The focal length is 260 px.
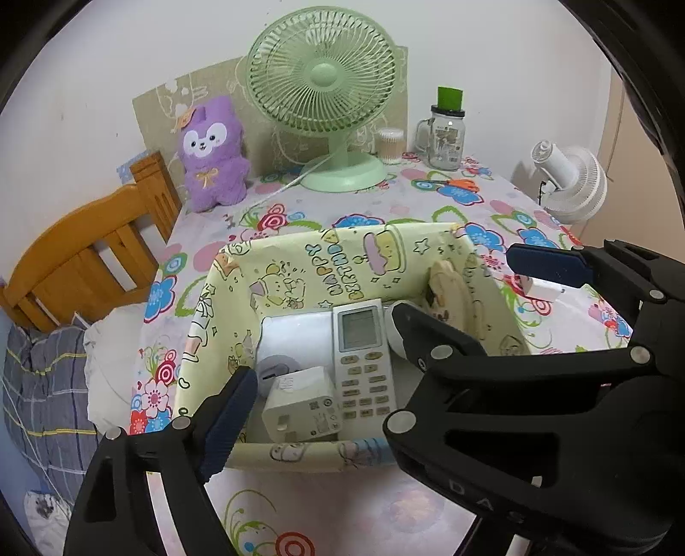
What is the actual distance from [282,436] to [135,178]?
0.569 metres

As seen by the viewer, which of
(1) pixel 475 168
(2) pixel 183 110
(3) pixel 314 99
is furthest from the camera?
(1) pixel 475 168

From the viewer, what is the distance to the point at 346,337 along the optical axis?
0.709 feet

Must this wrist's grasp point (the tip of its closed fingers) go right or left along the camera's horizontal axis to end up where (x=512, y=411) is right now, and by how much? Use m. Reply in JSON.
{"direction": "right", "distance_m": 0.048}

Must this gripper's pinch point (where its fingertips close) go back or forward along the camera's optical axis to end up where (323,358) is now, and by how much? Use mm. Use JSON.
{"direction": "forward", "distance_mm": 95}

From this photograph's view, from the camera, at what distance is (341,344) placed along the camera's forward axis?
212mm

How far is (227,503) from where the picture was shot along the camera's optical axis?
0.147 metres

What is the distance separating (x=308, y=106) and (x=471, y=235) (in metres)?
0.292

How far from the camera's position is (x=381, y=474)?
0.165 m

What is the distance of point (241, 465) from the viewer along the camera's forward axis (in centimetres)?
9.5

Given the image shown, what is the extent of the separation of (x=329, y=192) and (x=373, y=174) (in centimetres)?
9.2

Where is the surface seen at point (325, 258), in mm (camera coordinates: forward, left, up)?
(203, 16, 32)

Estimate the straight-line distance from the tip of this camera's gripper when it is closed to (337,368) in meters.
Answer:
0.072

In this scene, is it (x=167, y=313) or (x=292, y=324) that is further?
(x=167, y=313)

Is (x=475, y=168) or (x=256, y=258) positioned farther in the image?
(x=475, y=168)

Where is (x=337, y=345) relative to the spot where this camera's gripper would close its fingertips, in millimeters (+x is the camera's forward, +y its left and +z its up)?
(82, 6, -3)

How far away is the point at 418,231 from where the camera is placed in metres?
0.194

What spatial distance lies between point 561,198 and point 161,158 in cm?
107.6

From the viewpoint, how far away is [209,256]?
34.4 centimetres

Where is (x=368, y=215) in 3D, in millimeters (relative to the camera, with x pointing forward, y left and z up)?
(380, -35, 124)

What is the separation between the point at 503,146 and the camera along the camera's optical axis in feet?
2.016

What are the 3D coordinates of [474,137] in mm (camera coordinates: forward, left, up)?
(581, -368, 459)

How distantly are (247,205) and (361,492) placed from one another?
464mm

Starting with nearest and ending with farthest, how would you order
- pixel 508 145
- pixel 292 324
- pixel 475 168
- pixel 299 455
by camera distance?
pixel 299 455 < pixel 292 324 < pixel 475 168 < pixel 508 145

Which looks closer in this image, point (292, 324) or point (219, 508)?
point (219, 508)

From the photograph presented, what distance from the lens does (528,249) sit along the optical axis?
12.1cm

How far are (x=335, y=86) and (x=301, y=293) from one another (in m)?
0.278
